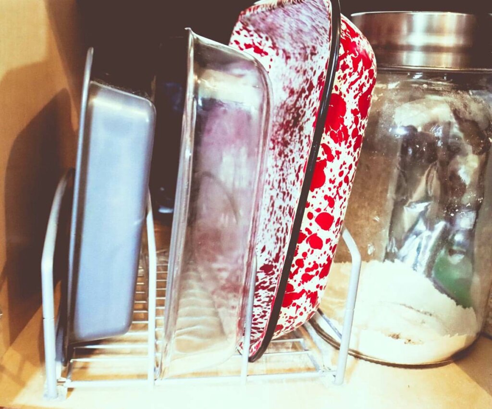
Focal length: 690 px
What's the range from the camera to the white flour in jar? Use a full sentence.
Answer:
From the viewpoint of this photo, the white flour in jar is 63.6 cm away.
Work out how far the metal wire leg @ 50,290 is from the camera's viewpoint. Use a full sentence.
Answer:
By my estimate, the metal wire leg @ 50,290 is 51.0 cm from the camera.
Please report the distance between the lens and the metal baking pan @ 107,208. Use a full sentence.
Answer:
The depth of the metal baking pan @ 107,208 is 50.0 cm.
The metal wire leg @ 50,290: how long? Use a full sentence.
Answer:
A ruler laid along the metal wire leg @ 50,290 would read about 17.0 cm.
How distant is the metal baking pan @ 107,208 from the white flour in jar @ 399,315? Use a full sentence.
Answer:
The segment joining the white flour in jar @ 399,315 and the metal baking pan @ 107,208 has a length of 29.6 cm.
